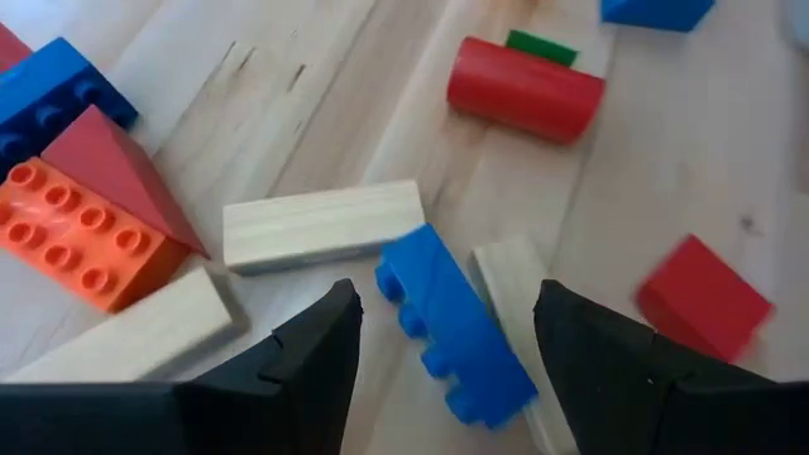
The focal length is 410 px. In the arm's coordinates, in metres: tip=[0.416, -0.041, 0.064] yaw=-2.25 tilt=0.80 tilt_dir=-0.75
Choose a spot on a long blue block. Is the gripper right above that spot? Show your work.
Long blue block: pixel (420, 277)
Where the gripper would land: (436, 320)
Gap right in the picture ≈ -0.005 m
Gap up in the picture ≈ 0.014 m
Picture right, in the arm's axes = (cos(yaw), sin(yaw)) = (cos(-2.25), sin(-2.25)) = (-0.628, -0.778)
Picture up, in the arm's axes = (-sin(yaw), cos(yaw)) = (0.778, -0.628)
Move = gap right * picture right + gap up * picture up = -0.005 * (-0.628, -0.778) + 0.014 * (0.778, -0.628) = (0.014, -0.005) m
New position = tip + move = (0.416, -0.041) + (0.014, -0.005) = (0.430, -0.046) m
Length of the move = sqrt(0.014^2 + (-0.005)^2) = 0.015 m
Lined up (within 0.02 m)? 0.015 < 0.02, so yes
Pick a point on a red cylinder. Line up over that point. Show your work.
Red cylinder: pixel (512, 87)
Where the gripper would land: (436, 320)
Gap right in the picture ≈ 0.035 m
Gap up in the picture ≈ 0.097 m
Picture right, in the arm's axes = (cos(yaw), sin(yaw)) = (cos(-2.25), sin(-2.25)) = (-0.628, -0.778)
Picture up, in the arm's axes = (-sin(yaw), cos(yaw)) = (0.778, -0.628)
Move = gap right * picture right + gap up * picture up = 0.035 * (-0.628, -0.778) + 0.097 * (0.778, -0.628) = (0.053, -0.088) m
New position = tip + move = (0.416, -0.041) + (0.053, -0.088) = (0.469, -0.129) m
Length of the move = sqrt(0.053^2 + (-0.088)^2) = 0.103 m
Lined up before the move (within 0.02 m)? 0.103 >= 0.02, so no
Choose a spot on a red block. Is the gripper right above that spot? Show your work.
Red block: pixel (700, 303)
Where the gripper would land: (436, 320)
Gap right in the picture ≈ 0.098 m
Gap up in the picture ≈ 0.009 m
Picture right, in the arm's axes = (cos(yaw), sin(yaw)) = (cos(-2.25), sin(-2.25)) = (-0.628, -0.778)
Picture up, in the arm's axes = (-sin(yaw), cos(yaw)) = (0.778, -0.628)
Move = gap right * picture right + gap up * picture up = 0.098 * (-0.628, -0.778) + 0.009 * (0.778, -0.628) = (-0.055, -0.082) m
New position = tip + move = (0.416, -0.041) + (-0.055, -0.082) = (0.361, -0.123) m
Length of the move = sqrt((-0.055)^2 + (-0.082)^2) = 0.099 m
Lined up (within 0.02 m)? 0.099 >= 0.02, so no
